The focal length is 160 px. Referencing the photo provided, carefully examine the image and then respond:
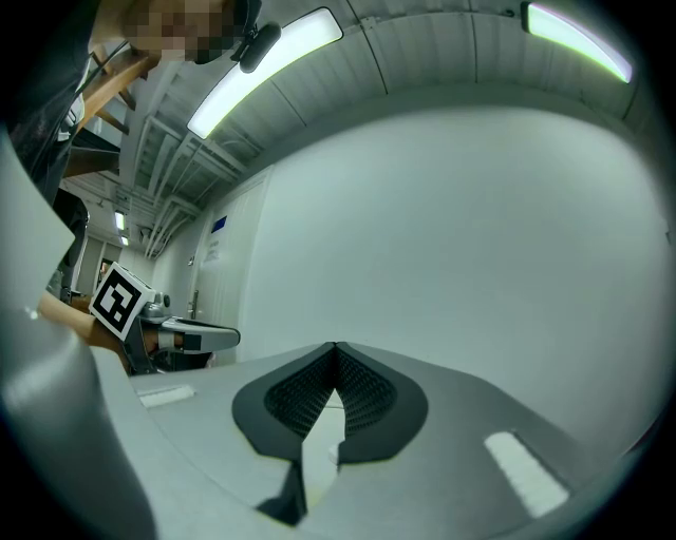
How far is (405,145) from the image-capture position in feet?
1.993

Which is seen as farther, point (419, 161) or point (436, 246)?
point (419, 161)

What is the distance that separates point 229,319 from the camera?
0.878 meters

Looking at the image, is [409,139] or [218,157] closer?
[409,139]

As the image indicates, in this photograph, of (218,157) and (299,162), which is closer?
(299,162)

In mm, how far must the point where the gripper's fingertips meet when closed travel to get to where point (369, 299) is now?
433

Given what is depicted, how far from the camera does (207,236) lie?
1.402 metres

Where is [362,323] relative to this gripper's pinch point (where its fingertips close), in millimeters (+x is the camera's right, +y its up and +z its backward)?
(90, -129, -404)

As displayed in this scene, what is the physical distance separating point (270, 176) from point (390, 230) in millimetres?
1004

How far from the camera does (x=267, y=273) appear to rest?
77.8cm

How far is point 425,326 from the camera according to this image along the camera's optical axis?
16.87 inches

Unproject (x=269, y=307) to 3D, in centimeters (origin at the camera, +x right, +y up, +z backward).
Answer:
(-32.5, -18.6, -71.8)

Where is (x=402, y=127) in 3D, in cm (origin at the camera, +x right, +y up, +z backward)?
(34.3, 74.7, -63.9)

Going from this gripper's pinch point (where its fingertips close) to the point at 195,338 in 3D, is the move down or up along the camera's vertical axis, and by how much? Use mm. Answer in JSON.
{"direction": "down", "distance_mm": 27}

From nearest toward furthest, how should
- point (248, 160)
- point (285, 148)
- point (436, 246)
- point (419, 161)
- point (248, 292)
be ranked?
point (436, 246), point (419, 161), point (248, 292), point (285, 148), point (248, 160)

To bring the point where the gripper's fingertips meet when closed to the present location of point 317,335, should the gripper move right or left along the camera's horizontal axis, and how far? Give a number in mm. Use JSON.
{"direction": "left", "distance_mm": 70}

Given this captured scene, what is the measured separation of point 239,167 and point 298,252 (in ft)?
4.612

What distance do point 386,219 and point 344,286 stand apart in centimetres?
29.0

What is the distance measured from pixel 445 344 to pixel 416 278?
21.8 centimetres

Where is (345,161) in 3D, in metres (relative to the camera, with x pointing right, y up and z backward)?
(0.042, 0.550, -0.730)

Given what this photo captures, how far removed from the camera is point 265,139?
123.2cm

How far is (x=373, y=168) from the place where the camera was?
64.7 centimetres

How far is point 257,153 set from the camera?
1.344m

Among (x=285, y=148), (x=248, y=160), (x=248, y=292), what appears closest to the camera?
(x=248, y=292)

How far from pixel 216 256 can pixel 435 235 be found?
5.019 ft

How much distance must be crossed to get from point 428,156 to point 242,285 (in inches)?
46.02

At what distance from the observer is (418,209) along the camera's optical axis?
1.699 ft
